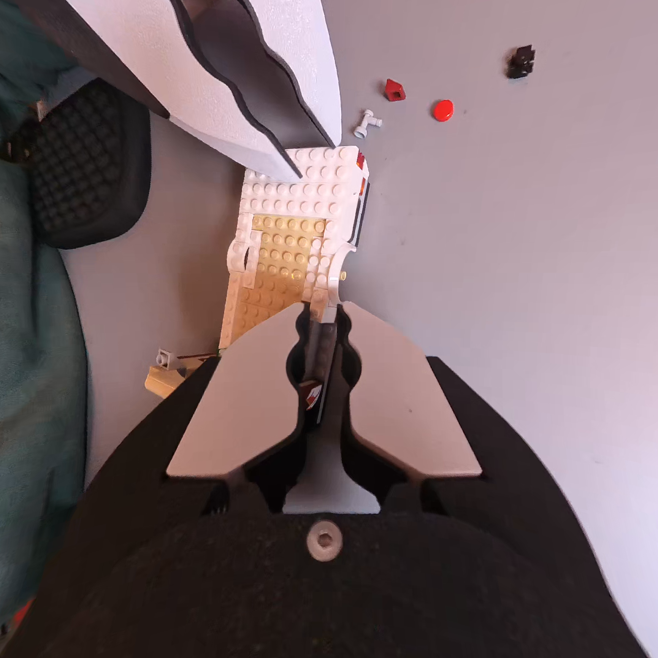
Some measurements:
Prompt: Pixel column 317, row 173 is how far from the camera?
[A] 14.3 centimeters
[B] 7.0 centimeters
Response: A

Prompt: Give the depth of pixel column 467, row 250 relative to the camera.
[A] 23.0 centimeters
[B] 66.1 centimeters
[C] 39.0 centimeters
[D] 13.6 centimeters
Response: D

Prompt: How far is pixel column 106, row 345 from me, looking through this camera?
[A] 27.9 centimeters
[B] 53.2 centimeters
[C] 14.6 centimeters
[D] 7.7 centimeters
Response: A

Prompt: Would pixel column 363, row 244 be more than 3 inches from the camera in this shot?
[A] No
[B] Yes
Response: B

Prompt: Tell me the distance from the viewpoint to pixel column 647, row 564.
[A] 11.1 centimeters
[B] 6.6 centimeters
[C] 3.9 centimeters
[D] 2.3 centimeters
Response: A

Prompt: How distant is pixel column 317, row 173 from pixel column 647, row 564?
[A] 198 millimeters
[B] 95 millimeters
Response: A

